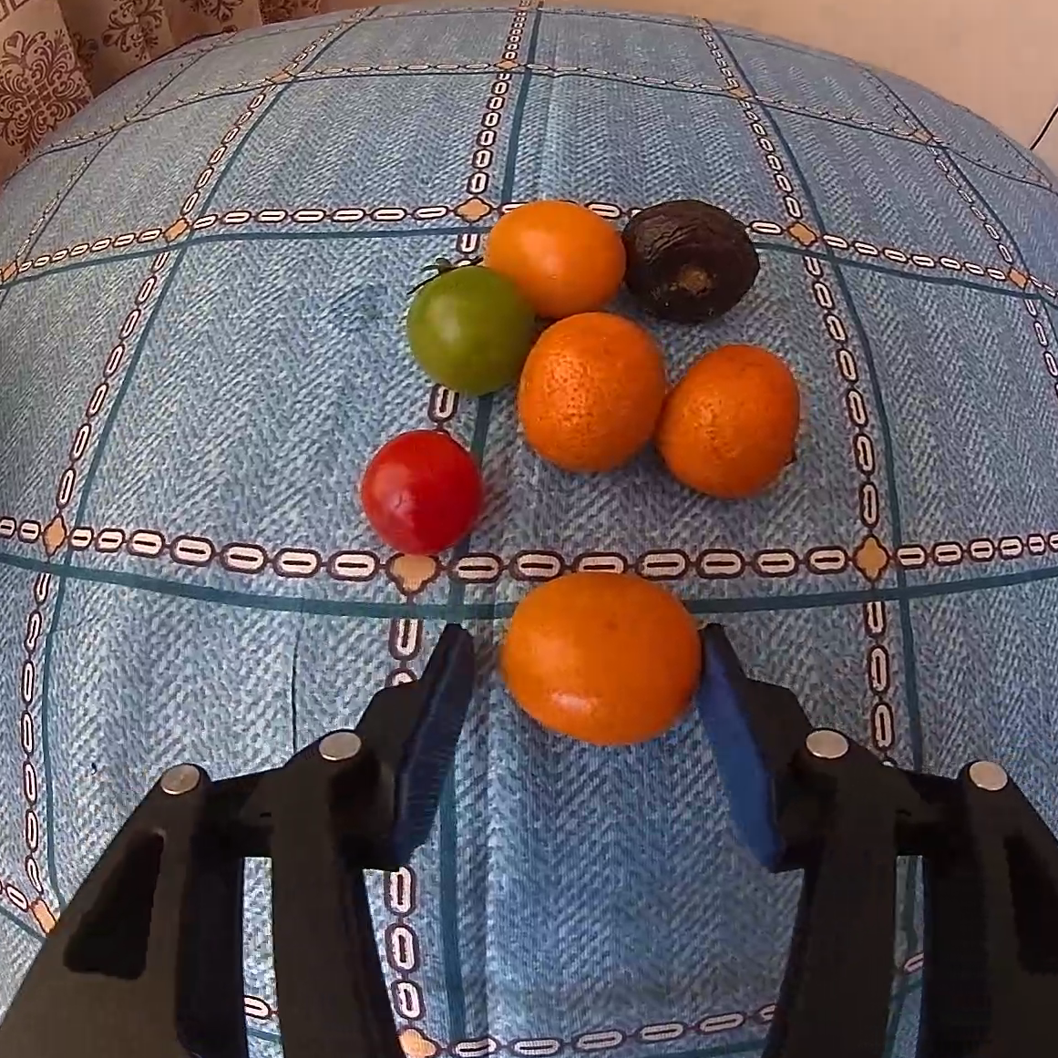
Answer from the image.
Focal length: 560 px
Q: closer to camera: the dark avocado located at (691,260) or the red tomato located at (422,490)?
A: The red tomato.
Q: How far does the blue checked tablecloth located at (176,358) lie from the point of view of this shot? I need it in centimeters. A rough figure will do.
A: Approx. 15 centimeters.
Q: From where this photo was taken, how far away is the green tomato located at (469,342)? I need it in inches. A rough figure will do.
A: Approx. 5 inches.
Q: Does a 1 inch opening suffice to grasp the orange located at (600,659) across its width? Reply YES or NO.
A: NO.
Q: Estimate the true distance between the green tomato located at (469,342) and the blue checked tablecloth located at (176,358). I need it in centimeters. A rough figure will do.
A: Approx. 11 centimeters.
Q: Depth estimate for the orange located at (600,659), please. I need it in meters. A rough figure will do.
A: Approx. 0.10 meters.
